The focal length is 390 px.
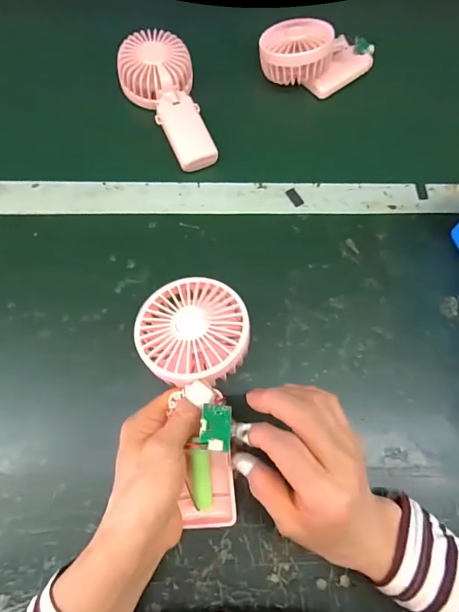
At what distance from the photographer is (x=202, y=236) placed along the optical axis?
41.6 centimetres

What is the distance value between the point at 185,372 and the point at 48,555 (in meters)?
0.186

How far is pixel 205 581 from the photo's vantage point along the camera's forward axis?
12.27 inches

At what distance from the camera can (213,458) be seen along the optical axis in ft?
0.973

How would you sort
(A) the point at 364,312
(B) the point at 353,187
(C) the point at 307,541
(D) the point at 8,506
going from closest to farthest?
(C) the point at 307,541
(D) the point at 8,506
(A) the point at 364,312
(B) the point at 353,187

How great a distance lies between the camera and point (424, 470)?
0.347 meters

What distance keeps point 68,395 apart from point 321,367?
9.28 inches

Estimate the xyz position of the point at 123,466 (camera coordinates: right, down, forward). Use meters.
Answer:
(-0.070, 0.107, 0.261)

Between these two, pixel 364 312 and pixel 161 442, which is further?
pixel 364 312

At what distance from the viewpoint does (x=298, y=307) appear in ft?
1.304

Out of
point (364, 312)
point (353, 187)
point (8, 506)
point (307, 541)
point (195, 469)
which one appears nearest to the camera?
point (307, 541)

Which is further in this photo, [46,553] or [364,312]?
[364,312]

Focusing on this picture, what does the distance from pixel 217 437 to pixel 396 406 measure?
7.75 inches

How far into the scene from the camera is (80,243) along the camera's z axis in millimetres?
405

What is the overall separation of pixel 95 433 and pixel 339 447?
21.2cm

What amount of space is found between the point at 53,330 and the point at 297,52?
1.358 ft

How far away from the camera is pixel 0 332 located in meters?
0.375

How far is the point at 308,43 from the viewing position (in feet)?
1.501

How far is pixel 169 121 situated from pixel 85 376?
30.1 centimetres

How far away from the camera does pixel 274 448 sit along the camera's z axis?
249mm

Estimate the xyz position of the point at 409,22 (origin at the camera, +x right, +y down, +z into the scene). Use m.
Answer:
(0.328, -0.515, 0.716)

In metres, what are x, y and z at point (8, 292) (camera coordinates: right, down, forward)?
(-0.217, -0.013, 0.387)

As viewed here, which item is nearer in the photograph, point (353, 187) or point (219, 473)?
point (219, 473)
